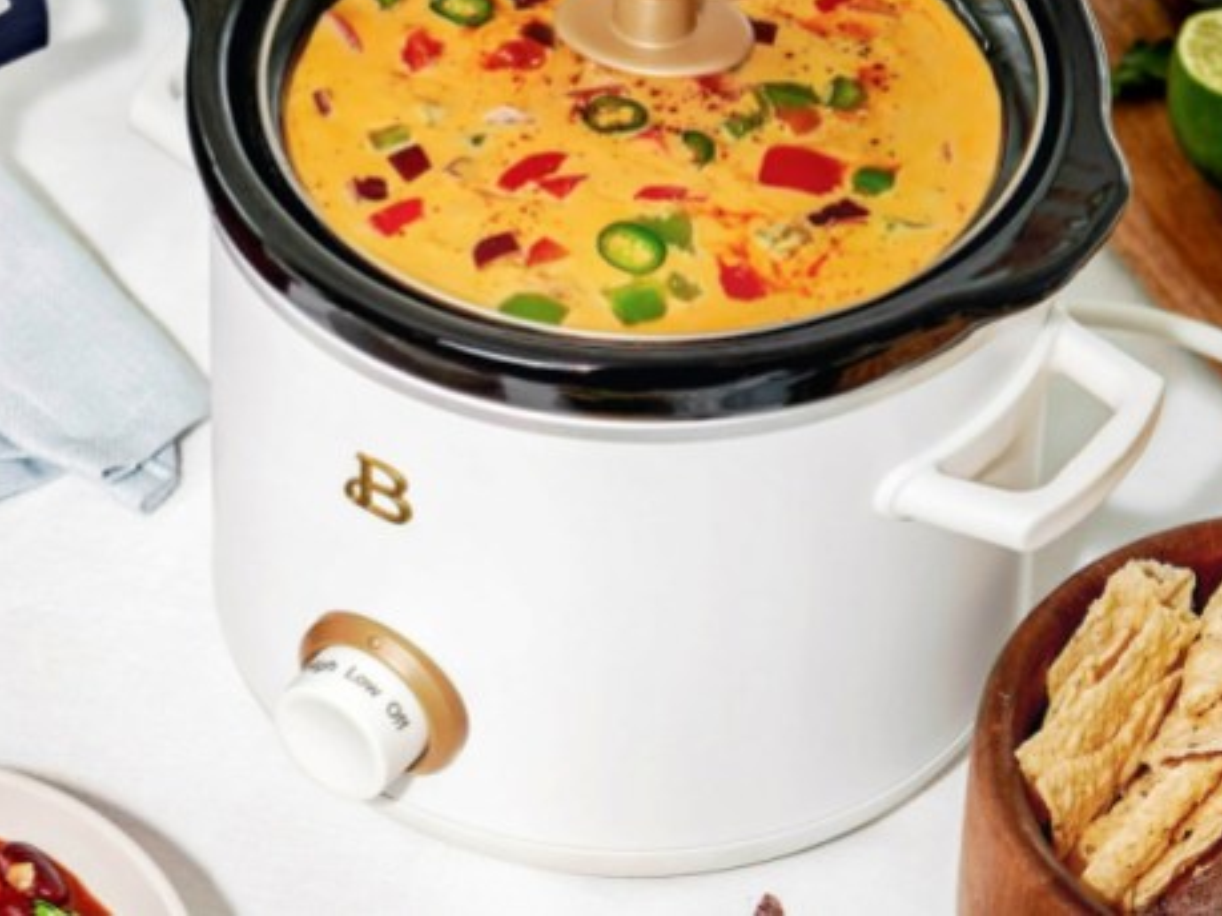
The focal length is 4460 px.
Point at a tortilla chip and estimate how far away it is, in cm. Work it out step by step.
Pixel: (1108, 696)
Edges: (1052, 842), (1164, 565)
Apparent size = sqrt((1164 - 1052)^2 + (842 - 565)^2) = 299 px
Real size: about 6.8 cm
Depth = focal length * real size / apparent size = 4460 * 6.8 / 299 = 101.4 cm
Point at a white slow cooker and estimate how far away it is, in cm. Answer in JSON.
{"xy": [637, 475], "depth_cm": 99.4}
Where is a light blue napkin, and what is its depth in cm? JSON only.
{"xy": [46, 355], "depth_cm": 121.2}
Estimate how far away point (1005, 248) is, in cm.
98.8
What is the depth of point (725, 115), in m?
1.052
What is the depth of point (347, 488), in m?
1.036
